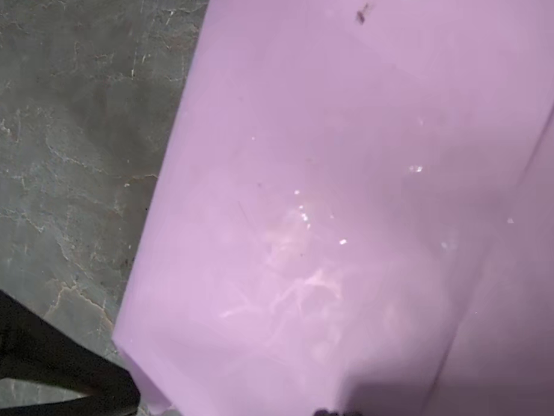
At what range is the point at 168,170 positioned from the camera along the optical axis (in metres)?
0.142

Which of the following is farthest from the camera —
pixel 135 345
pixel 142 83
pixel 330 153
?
pixel 142 83

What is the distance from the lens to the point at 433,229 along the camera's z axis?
0.083 m

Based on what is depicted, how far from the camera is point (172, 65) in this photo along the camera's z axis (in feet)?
0.851

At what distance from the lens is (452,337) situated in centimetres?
7.8

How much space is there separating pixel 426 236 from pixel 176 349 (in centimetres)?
8.6

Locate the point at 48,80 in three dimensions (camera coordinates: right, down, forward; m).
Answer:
(-0.174, -0.094, 0.346)

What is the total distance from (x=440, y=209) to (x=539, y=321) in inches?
1.08

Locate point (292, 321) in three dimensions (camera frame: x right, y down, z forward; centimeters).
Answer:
(0.5, 2.7, 10.4)

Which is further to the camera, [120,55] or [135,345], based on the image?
[120,55]

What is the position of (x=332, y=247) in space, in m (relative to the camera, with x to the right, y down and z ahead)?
(0.014, 0.009, 0.099)

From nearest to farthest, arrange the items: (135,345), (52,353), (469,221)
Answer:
(469,221)
(135,345)
(52,353)

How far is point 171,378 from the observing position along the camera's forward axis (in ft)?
0.438

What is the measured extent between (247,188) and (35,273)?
0.930ft

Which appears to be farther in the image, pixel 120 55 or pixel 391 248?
pixel 120 55

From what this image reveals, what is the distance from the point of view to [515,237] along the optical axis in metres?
0.073

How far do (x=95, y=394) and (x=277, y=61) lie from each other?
0.170m

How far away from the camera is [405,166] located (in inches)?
3.49

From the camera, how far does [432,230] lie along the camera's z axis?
0.083 metres

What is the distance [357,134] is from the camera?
9.7cm

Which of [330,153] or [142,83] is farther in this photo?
[142,83]

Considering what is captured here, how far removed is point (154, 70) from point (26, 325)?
151 millimetres

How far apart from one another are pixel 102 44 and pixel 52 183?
0.344 feet
